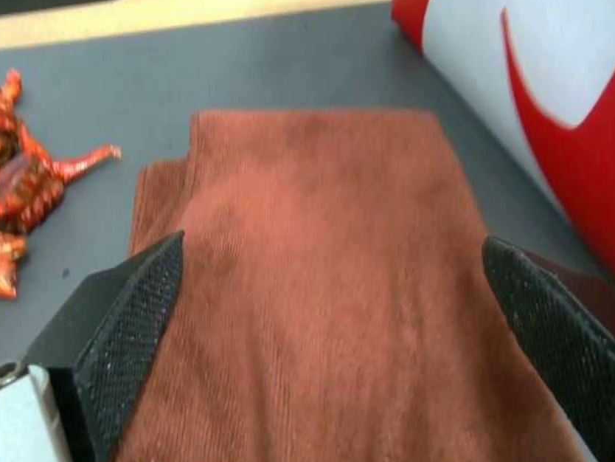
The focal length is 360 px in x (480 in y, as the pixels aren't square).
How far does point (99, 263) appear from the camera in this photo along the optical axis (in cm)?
16.2

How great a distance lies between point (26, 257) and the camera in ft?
0.547

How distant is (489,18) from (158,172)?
0.570 feet

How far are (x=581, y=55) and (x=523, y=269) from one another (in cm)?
7.5

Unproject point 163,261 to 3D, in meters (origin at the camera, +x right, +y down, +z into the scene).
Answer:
(-0.043, 0.007, 0.106)

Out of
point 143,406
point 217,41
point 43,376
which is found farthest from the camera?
point 217,41

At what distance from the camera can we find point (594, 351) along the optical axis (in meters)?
0.078

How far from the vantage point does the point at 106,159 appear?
0.214 meters

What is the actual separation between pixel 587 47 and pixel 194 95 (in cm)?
22.1

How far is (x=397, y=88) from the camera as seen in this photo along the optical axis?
0.785 feet

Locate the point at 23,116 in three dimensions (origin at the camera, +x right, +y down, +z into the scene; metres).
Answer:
(-0.206, -0.062, 0.255)

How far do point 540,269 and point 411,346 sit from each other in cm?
4.2

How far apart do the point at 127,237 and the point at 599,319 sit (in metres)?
0.177

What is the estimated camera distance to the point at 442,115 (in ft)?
0.698

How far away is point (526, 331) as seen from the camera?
0.331ft

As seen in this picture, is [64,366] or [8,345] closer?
[64,366]

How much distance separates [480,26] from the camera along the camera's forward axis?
0.184 metres

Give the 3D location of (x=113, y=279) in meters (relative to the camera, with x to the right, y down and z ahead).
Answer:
(-0.049, 0.009, 0.091)

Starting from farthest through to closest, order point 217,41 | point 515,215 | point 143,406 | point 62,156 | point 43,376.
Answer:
1. point 217,41
2. point 62,156
3. point 515,215
4. point 143,406
5. point 43,376

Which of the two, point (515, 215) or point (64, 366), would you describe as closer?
point (64, 366)

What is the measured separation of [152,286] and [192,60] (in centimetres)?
23.3

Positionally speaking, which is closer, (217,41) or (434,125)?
(434,125)

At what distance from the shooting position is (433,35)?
0.763ft
